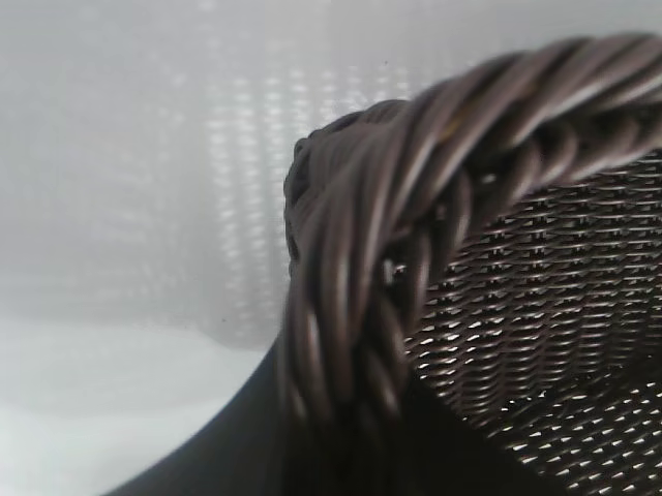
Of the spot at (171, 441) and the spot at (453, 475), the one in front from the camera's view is the spot at (453, 475).
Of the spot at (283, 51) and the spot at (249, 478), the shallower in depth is the spot at (249, 478).
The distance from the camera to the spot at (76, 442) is 22.7 cm.
